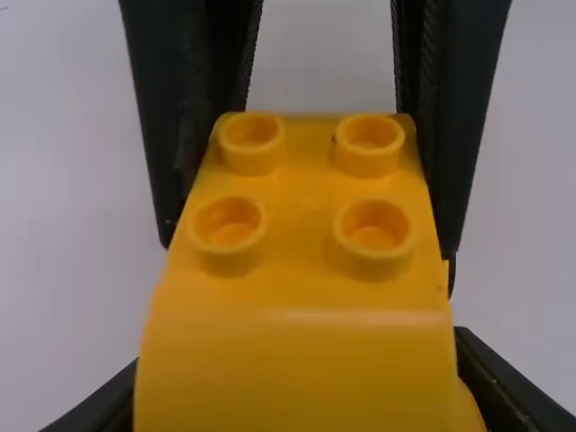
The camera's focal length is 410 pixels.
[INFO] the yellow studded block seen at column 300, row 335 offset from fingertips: Left by 0.2 cm, then up by 4.0 cm, then back by 3.5 cm.
